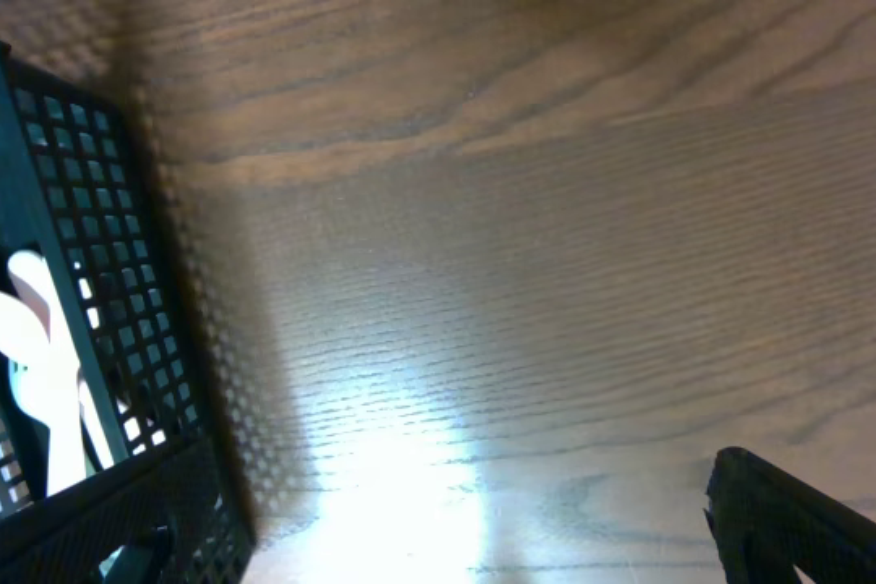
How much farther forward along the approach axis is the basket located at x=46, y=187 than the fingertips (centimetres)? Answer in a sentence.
For the fingertips to be even with the basket located at x=46, y=187, the arm must advance 11.4 centimetres.

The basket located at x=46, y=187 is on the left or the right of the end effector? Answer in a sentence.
The basket located at x=46, y=187 is positioned to the gripper's left.

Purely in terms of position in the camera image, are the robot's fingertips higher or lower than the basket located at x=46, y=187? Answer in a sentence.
The robot's fingertips are lower in the camera image.

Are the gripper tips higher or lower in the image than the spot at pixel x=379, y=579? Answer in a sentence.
The gripper tips are higher in the image.

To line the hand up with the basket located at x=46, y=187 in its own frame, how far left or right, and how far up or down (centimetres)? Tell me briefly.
The gripper should go 15.0 centimetres left and 2.6 centimetres up.

